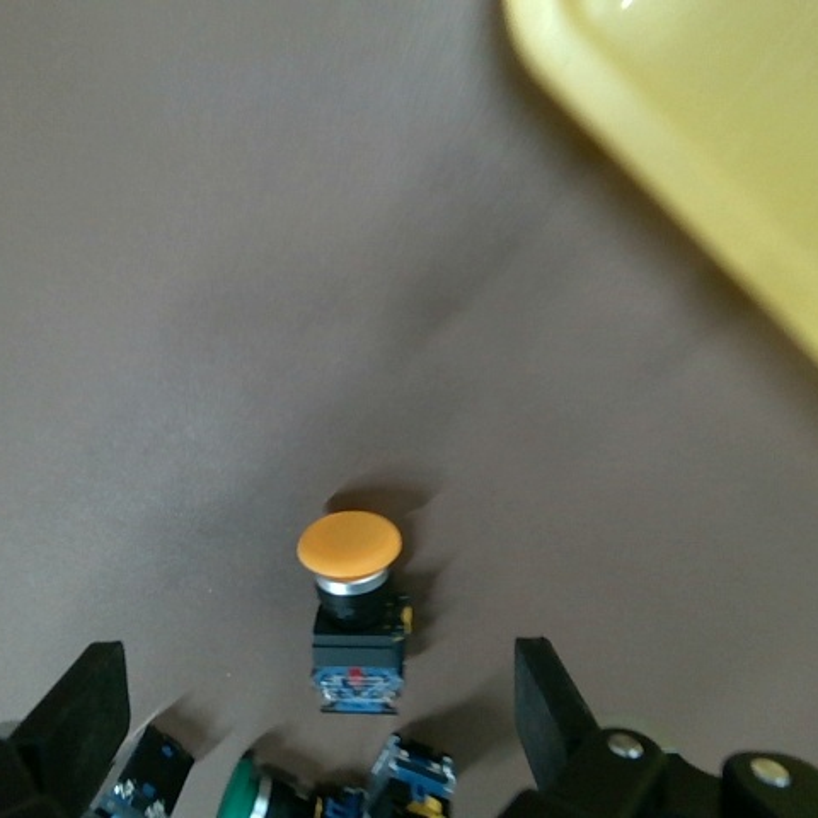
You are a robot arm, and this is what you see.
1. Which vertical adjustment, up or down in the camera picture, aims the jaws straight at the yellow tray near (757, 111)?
up
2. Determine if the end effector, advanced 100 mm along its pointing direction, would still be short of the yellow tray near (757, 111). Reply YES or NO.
NO
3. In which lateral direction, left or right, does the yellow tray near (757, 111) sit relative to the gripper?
right
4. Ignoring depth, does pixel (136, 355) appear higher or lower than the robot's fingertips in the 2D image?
higher
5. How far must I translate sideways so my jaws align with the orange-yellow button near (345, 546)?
right 4 mm
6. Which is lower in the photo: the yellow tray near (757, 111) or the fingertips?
the fingertips
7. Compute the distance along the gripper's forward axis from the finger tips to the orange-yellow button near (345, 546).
about 84 mm
